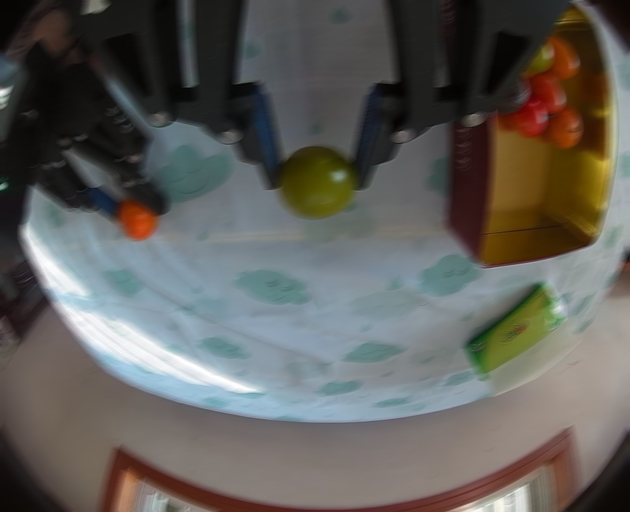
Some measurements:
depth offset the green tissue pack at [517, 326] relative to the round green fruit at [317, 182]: 10.0 centimetres
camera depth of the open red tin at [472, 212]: 13.0 centimetres
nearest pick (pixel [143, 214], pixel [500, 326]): pixel [143, 214]
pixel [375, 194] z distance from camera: 16.7 centimetres
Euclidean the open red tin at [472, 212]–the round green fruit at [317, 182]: 10.4 centimetres
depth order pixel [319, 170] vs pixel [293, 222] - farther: pixel [293, 222]
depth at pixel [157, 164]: 15.9 centimetres
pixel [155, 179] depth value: 16.6 centimetres
